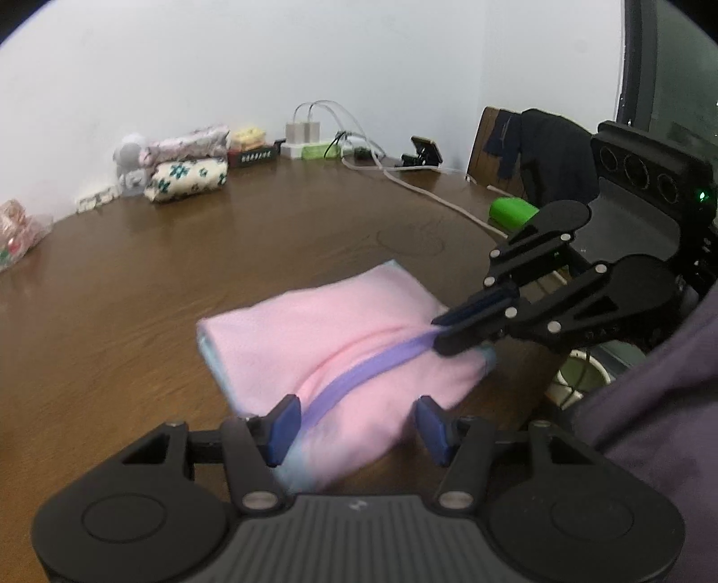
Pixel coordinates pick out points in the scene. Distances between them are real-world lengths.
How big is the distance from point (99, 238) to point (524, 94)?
139.4 centimetres

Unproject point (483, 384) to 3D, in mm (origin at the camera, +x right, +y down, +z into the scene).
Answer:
(81, 39, 207)

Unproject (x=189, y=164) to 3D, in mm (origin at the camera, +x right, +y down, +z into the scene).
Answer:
(-284, -267, 457)

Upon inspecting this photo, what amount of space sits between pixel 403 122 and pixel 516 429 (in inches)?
42.74

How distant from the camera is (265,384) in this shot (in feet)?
0.55

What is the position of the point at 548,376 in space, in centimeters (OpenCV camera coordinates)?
(13.7, 3.7, 21.4)

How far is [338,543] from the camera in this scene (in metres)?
0.05

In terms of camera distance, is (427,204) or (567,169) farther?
(567,169)

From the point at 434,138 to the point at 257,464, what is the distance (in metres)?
1.29

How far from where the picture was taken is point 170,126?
0.56 m

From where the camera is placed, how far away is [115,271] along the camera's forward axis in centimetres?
29.9

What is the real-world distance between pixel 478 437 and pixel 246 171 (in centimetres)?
67.9

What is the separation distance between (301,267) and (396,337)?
0.510 feet

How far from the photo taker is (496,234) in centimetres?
40.0

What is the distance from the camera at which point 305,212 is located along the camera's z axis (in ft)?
1.38

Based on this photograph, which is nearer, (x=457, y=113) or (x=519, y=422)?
(x=519, y=422)

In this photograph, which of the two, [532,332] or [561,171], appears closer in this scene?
[532,332]

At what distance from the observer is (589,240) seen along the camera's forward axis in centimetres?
17.1

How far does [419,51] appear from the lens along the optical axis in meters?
0.82

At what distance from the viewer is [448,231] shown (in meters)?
0.39

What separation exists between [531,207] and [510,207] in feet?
0.12

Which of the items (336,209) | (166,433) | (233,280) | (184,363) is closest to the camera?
(166,433)

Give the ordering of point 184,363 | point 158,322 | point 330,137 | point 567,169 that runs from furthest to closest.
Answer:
point 330,137 → point 567,169 → point 158,322 → point 184,363
